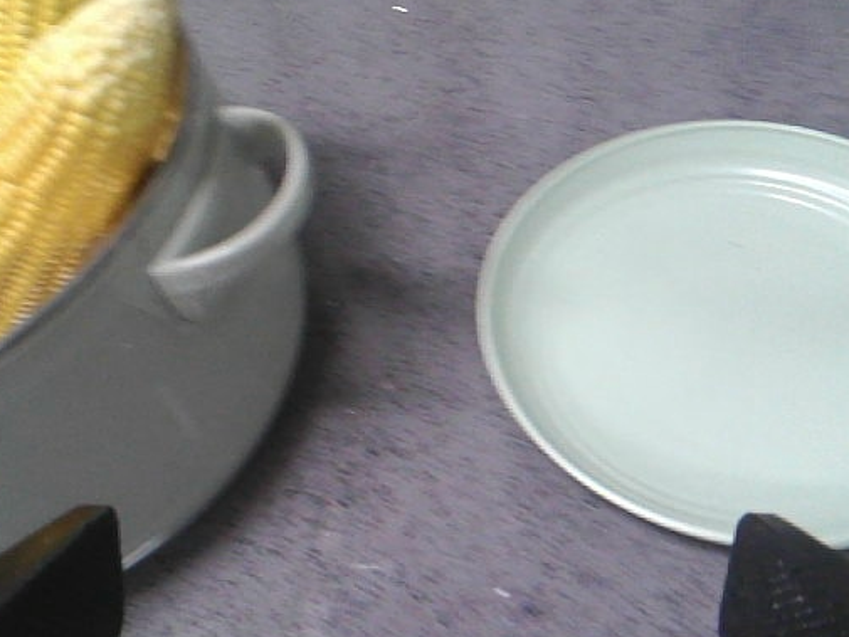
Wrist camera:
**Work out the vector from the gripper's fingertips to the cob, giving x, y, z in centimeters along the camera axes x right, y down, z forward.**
(-10.5, -8.6, 11.2)

